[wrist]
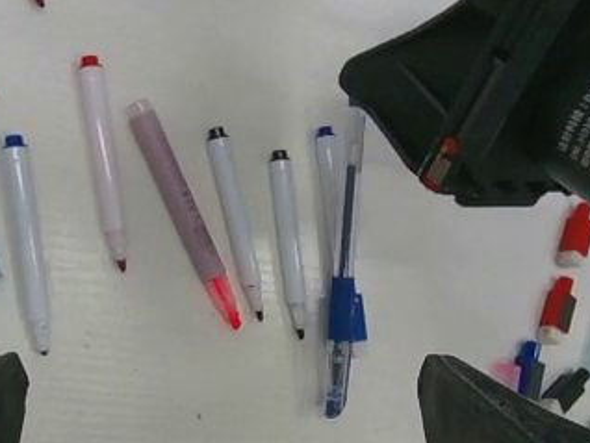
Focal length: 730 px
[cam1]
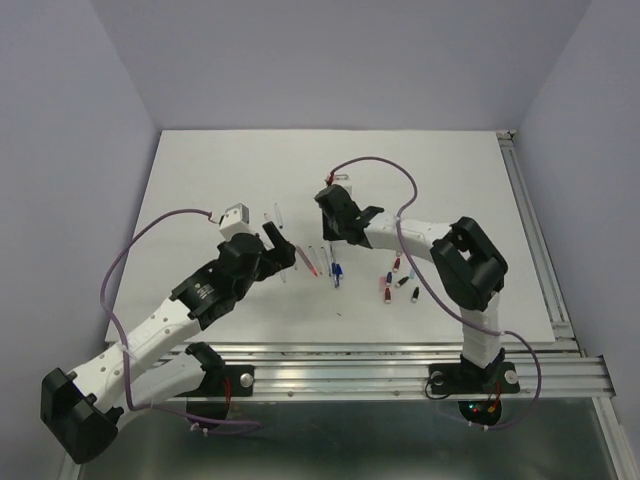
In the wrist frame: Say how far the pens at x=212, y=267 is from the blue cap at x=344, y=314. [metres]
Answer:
0.069 m
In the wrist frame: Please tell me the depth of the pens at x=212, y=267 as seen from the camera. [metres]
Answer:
0.314 m
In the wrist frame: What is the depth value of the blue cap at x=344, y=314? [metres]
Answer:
0.342 m
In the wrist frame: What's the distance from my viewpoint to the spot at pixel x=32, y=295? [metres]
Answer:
0.271 m
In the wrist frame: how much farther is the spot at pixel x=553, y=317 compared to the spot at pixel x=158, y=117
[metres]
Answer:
0.110 m
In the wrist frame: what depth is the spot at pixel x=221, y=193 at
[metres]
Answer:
0.323 m
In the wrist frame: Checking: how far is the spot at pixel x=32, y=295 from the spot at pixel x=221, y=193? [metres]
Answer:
0.094 m
